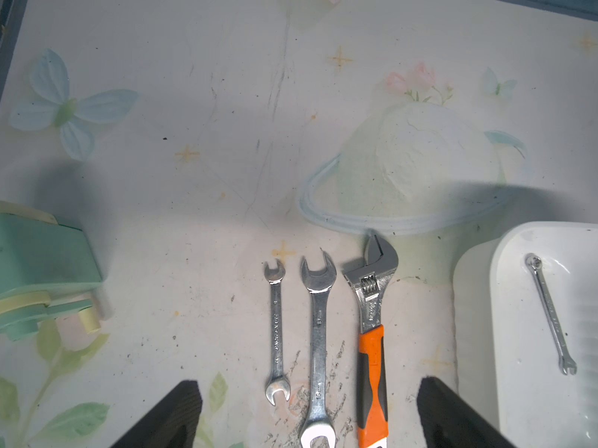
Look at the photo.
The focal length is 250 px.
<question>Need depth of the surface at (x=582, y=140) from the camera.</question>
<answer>29.7 centimetres</answer>
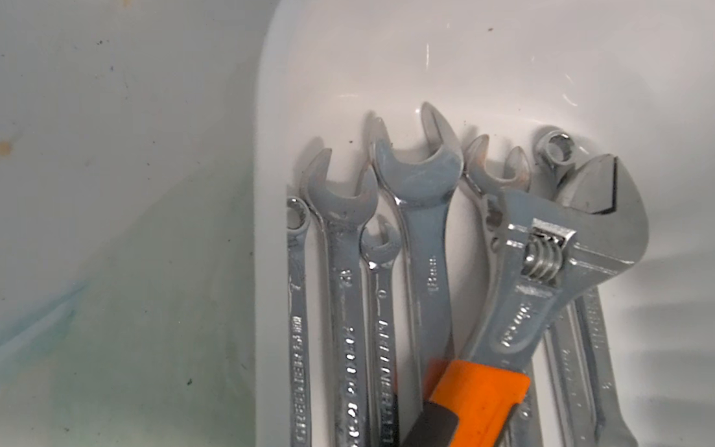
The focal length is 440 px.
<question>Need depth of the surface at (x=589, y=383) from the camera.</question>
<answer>17.8 centimetres</answer>
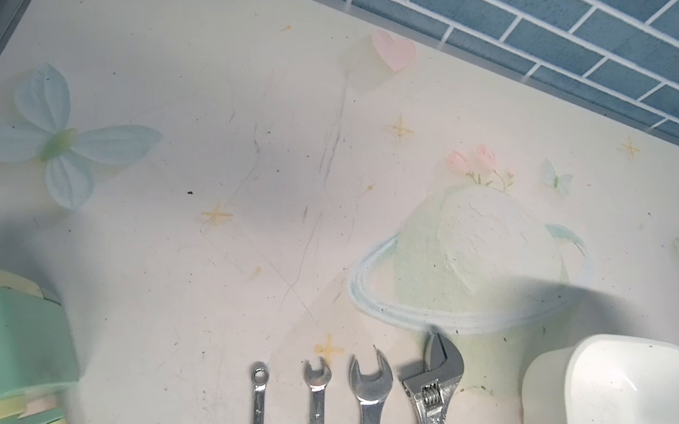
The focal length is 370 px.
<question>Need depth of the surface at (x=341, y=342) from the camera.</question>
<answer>29.6 centimetres</answer>
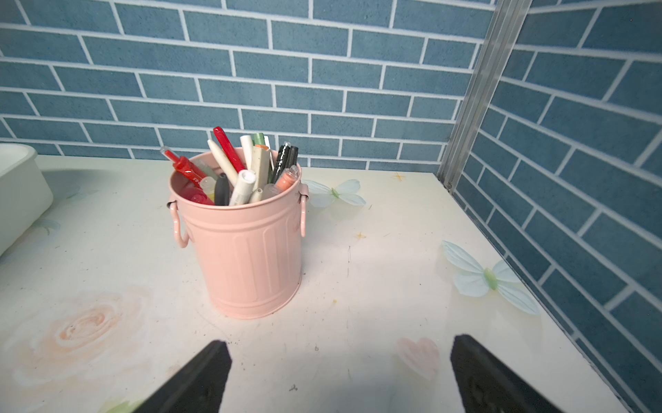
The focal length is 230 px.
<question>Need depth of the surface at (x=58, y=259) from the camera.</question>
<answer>24.3 centimetres</answer>
